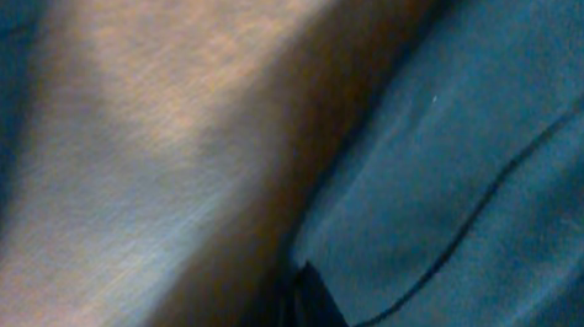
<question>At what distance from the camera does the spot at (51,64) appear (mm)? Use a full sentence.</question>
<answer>The spot at (51,64) lies at roughly 87 millimetres from the camera.</answer>
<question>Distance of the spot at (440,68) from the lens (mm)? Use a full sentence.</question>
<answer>The depth at the spot at (440,68) is 94 millimetres.</answer>
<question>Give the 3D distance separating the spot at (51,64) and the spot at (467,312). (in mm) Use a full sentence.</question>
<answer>Between the spot at (51,64) and the spot at (467,312), the distance is 139 millimetres.</answer>
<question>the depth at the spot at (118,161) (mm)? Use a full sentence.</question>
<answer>Relative to the camera, the spot at (118,161) sits at a depth of 100 millimetres.</answer>
